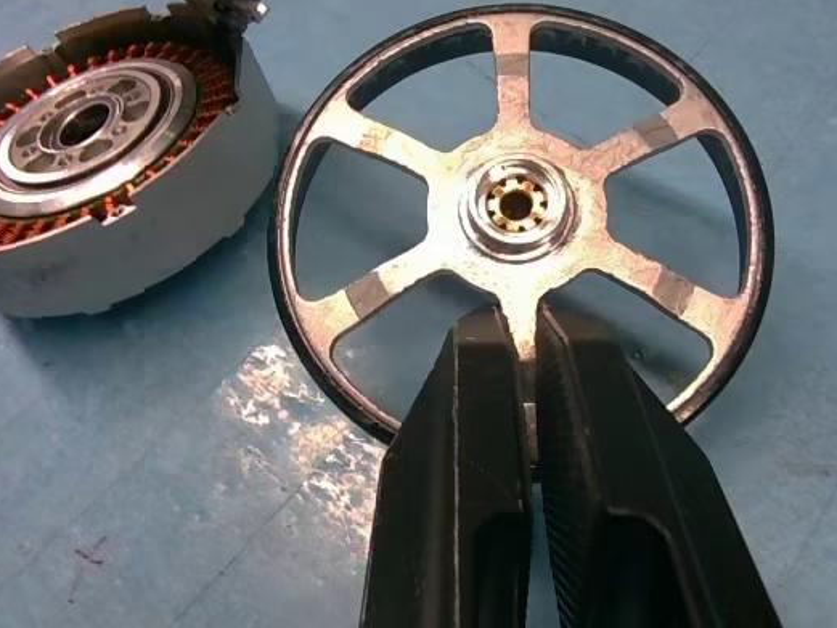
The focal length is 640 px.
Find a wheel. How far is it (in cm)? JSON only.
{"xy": [514, 195], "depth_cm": 10.6}
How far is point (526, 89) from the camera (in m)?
0.11
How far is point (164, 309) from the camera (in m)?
0.17
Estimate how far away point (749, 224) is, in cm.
10.2
